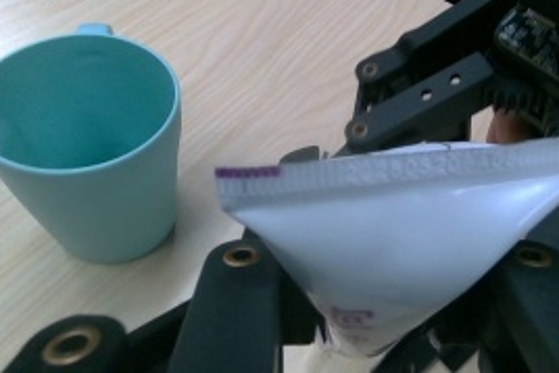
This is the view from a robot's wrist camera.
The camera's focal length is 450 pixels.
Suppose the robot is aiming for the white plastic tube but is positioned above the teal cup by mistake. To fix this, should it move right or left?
right
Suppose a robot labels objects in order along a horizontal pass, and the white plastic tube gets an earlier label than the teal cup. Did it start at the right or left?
right
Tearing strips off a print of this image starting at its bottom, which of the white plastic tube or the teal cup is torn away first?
the white plastic tube
